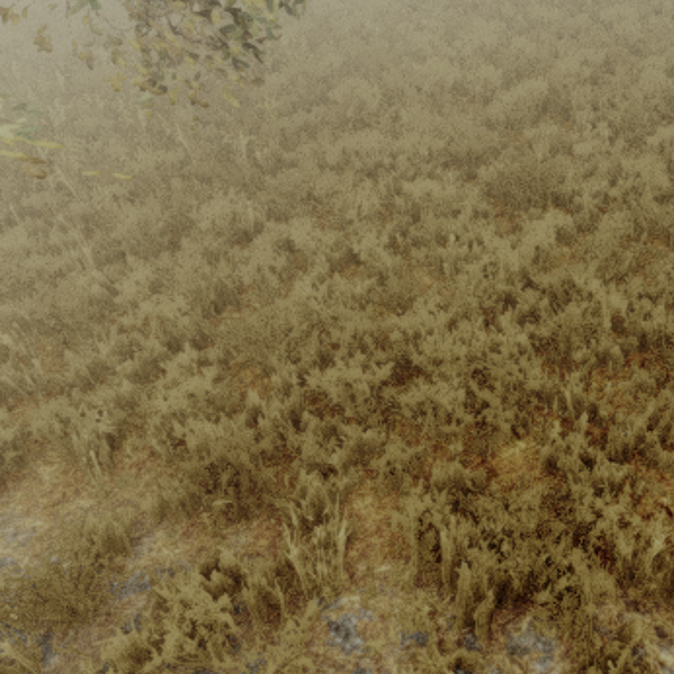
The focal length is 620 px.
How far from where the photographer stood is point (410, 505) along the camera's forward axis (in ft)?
12.3

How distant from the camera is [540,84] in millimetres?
7680

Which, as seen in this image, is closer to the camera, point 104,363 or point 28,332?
point 104,363

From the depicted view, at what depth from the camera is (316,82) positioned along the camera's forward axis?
29.8 ft

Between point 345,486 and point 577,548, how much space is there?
161 cm

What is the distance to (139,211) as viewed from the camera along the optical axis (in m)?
6.76

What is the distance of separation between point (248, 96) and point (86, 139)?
2.35 meters

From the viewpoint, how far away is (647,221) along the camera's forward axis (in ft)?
18.7

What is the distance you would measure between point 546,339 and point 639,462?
122 cm

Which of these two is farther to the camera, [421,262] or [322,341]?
[421,262]

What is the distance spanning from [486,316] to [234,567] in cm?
295

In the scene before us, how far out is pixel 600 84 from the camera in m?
7.90

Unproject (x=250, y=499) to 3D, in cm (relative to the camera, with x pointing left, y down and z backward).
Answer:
(53, 107, -442)

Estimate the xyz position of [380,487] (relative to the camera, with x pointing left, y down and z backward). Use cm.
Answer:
(-33, 101, -428)

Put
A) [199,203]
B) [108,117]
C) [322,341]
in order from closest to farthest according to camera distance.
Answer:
1. [322,341]
2. [199,203]
3. [108,117]

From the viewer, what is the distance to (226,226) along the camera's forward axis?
6.86m

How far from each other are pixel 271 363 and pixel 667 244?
13.1 feet

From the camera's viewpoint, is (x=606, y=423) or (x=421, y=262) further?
(x=421, y=262)

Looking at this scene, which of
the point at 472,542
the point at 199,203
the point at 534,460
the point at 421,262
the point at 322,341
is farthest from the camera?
the point at 199,203

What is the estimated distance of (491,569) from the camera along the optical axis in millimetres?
3537

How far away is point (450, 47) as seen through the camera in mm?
9577

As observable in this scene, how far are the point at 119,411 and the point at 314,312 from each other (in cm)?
169

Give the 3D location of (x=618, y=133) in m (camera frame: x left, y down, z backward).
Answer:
(-3.60, -2.60, -7.32)
